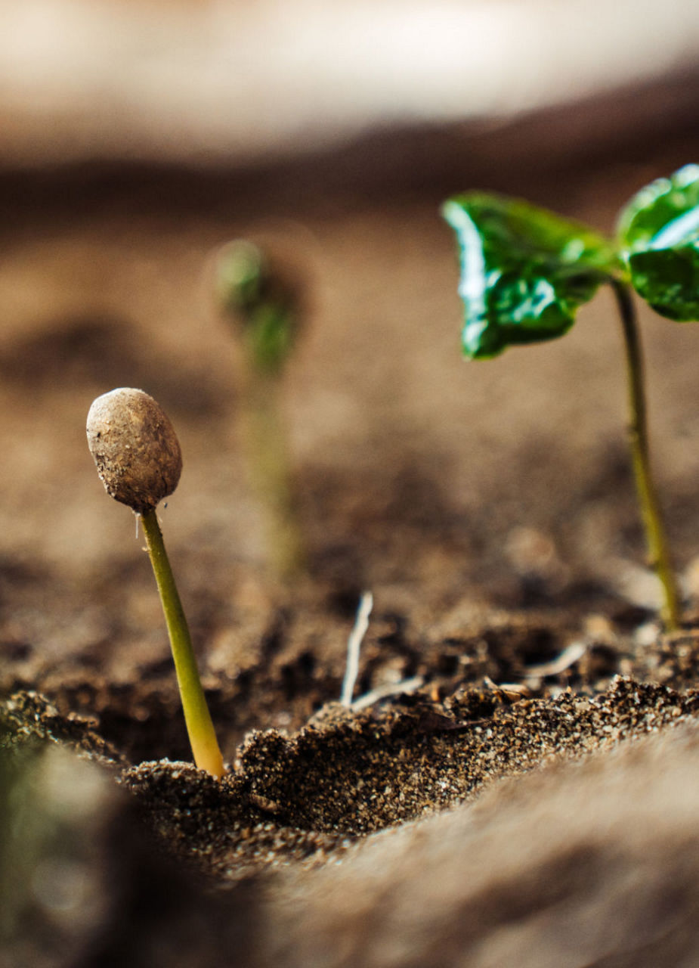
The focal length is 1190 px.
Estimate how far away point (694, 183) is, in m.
0.149
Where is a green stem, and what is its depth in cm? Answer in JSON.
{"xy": [644, 459], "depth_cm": 15.4}
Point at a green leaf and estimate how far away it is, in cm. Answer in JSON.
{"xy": [521, 271], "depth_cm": 14.4}
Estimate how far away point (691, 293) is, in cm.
13.9
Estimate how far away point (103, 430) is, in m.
0.130
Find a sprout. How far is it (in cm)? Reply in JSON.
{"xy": [142, 486], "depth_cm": 13.1}
